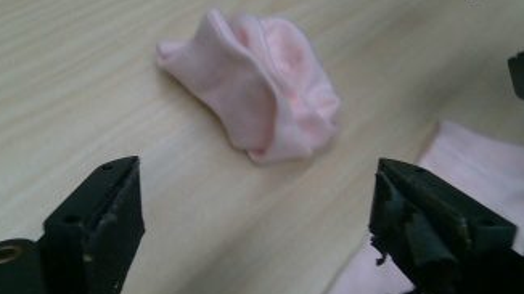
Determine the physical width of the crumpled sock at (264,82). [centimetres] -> roughly 8.2 centimetres
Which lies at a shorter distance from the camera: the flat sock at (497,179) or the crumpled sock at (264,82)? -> the crumpled sock
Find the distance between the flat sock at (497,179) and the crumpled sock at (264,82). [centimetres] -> roughly 13.8 centimetres
